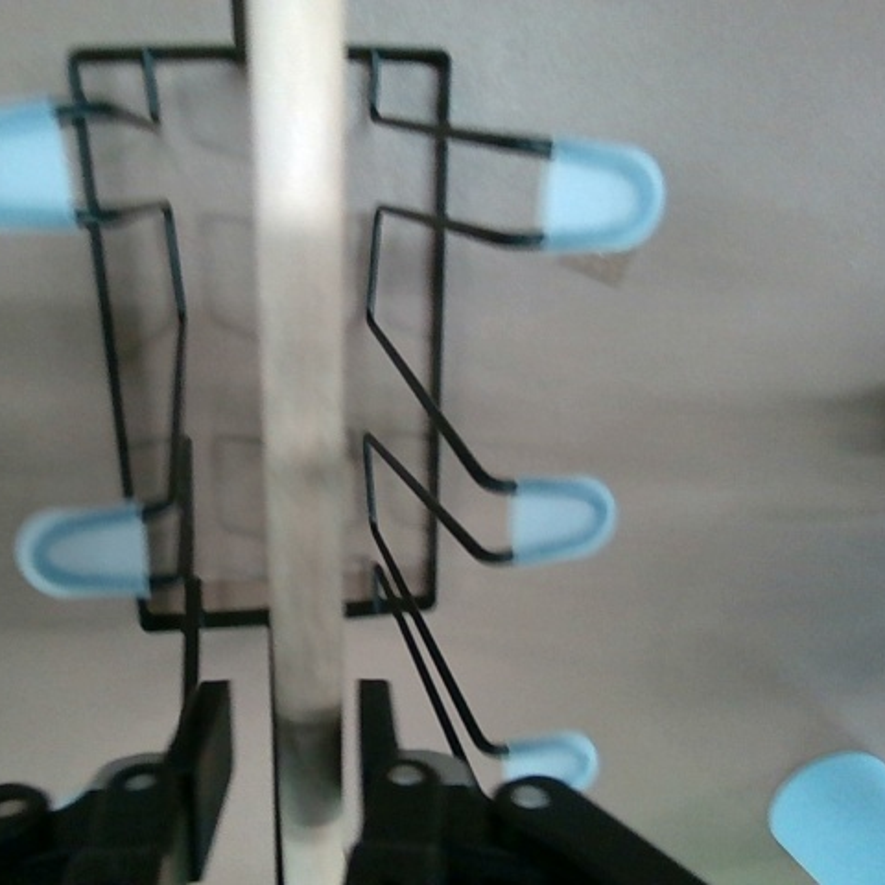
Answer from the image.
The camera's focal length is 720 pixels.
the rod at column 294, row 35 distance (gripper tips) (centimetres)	14
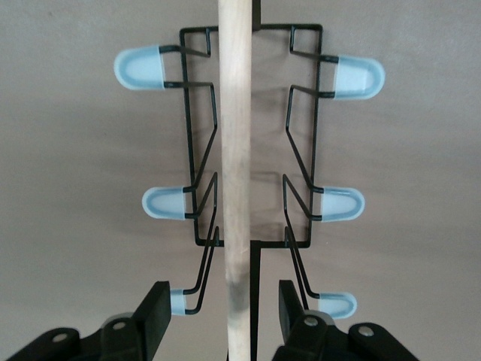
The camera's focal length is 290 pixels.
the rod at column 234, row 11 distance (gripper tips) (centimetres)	14
